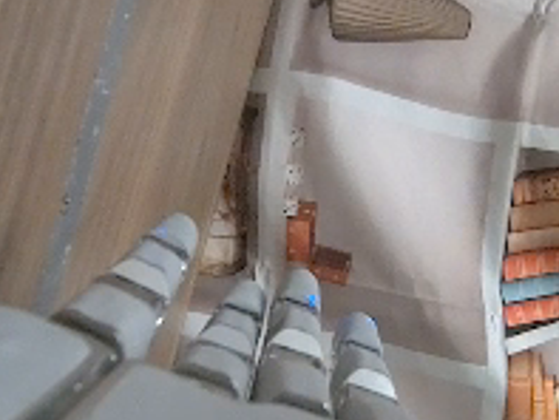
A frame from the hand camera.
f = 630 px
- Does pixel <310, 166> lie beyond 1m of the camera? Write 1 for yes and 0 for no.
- 0
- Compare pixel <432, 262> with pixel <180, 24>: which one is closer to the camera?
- Pixel <180, 24>.
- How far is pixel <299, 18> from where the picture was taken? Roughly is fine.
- 0.52m.
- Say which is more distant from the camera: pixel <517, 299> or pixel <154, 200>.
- Pixel <517, 299>.
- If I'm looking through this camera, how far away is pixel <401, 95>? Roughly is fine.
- 0.52m.
